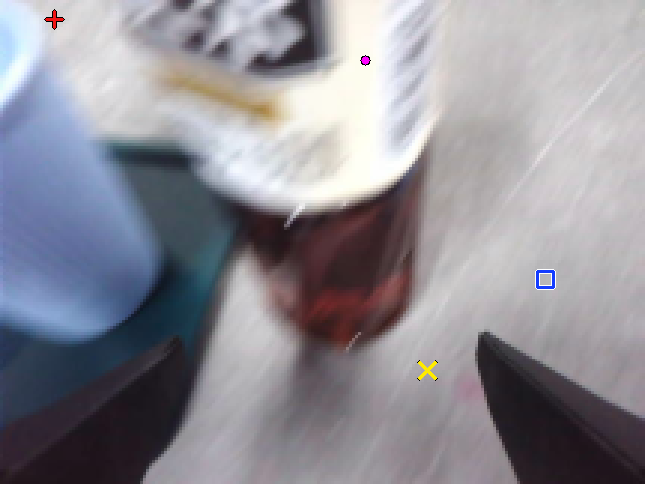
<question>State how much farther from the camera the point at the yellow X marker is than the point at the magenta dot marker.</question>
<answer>10.6 cm</answer>
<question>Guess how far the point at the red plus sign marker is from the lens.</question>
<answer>32.6 cm</answer>
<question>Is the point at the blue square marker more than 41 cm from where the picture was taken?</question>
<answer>nope</answer>
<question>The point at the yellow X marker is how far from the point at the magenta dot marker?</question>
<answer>13.5 cm</answer>
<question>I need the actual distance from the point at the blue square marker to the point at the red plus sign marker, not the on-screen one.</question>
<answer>36.4 cm</answer>
